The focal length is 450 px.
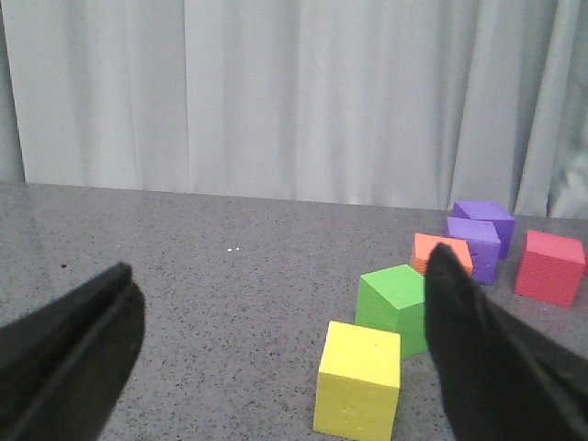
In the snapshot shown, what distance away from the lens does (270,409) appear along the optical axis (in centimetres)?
37.6

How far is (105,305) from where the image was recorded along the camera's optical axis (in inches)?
3.34

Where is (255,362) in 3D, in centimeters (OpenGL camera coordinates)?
(-3.6, -15.2, -42.3)

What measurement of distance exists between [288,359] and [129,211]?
1.312ft

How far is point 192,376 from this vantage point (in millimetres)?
406

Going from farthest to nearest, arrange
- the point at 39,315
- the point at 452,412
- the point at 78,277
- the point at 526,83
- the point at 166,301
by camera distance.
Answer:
the point at 526,83
the point at 78,277
the point at 166,301
the point at 452,412
the point at 39,315

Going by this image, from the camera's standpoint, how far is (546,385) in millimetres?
68

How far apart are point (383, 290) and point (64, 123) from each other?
61.2cm

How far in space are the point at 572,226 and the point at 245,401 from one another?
0.61 m

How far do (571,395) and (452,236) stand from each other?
1.676 ft

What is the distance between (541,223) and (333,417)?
0.55 m

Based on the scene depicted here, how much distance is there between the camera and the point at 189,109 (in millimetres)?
733

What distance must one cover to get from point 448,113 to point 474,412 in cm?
68.0

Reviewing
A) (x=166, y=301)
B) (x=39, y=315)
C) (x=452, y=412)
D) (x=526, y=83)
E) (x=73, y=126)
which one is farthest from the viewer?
(x=73, y=126)

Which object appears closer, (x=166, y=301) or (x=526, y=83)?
(x=166, y=301)

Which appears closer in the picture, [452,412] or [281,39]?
[452,412]

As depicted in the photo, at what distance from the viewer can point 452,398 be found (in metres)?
0.09

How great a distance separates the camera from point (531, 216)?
75.9 centimetres

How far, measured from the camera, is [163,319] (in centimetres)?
47.6

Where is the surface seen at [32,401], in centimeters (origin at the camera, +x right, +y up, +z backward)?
(-3.8, -2.9, -6.6)

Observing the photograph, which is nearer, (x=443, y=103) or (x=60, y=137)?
(x=443, y=103)

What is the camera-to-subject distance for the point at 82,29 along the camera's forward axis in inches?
27.76

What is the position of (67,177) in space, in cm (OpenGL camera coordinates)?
(-39.9, 3.9, -79.7)
